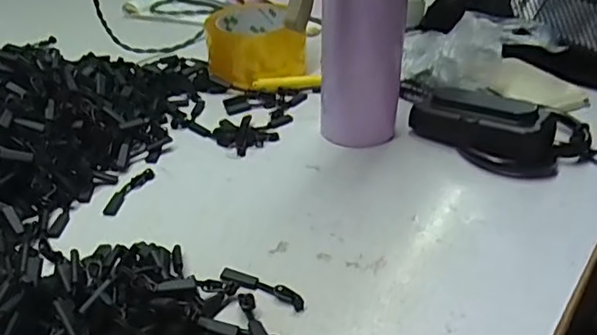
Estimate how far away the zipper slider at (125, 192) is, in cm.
44.2
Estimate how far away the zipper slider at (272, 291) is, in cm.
35.0
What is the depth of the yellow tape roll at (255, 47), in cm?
59.3
